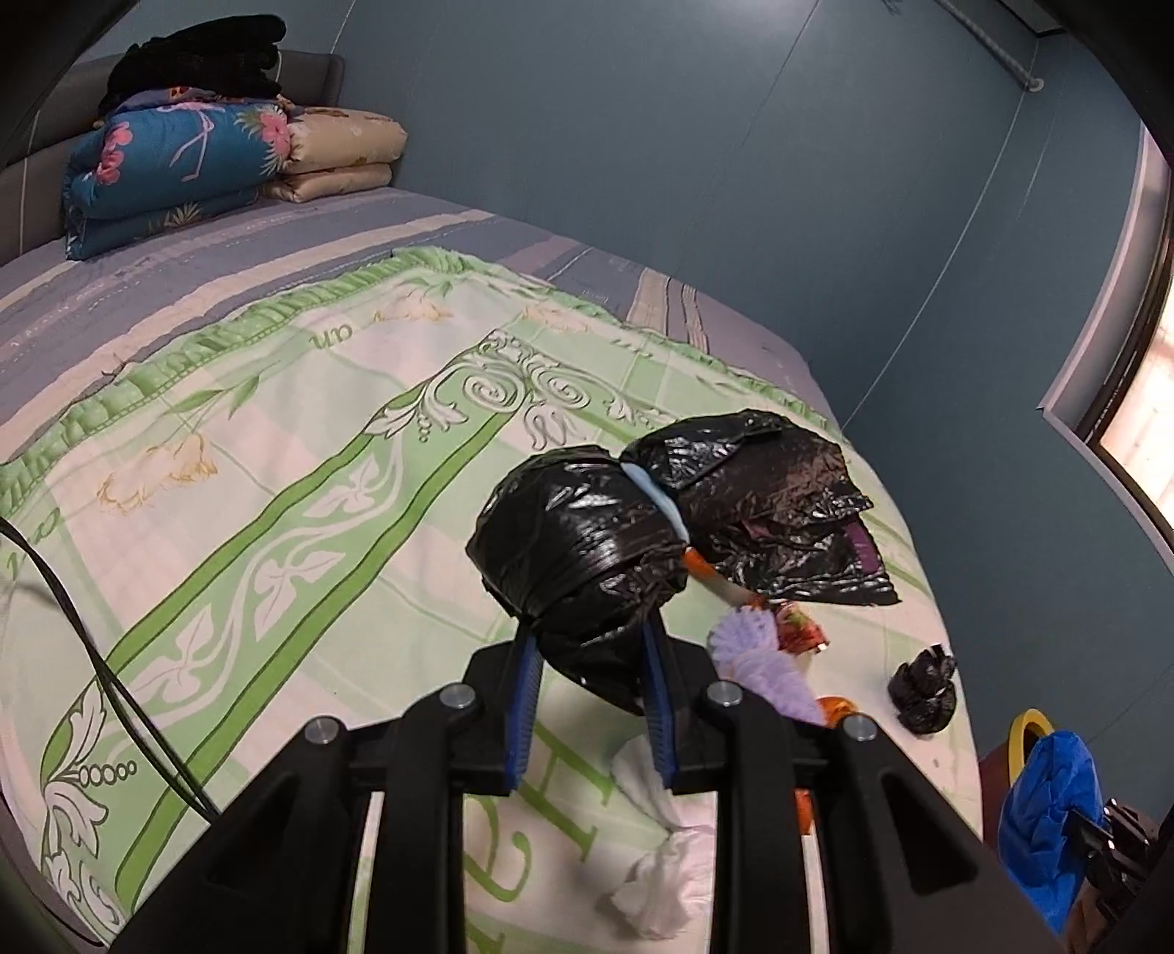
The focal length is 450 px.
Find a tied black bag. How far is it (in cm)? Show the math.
Location: (572, 548)
Opposite edges: (534, 628), (663, 515)
Apparent span = sqrt((663 - 534)^2 + (628 - 515)^2) = 171 px
Physical span: about 4.1 cm
Depth = focal length * physical span / apparent span = 450 * 4.1 / 171 = 10.8 cm
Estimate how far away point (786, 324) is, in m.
1.436
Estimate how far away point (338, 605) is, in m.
0.228
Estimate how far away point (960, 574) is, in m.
0.758
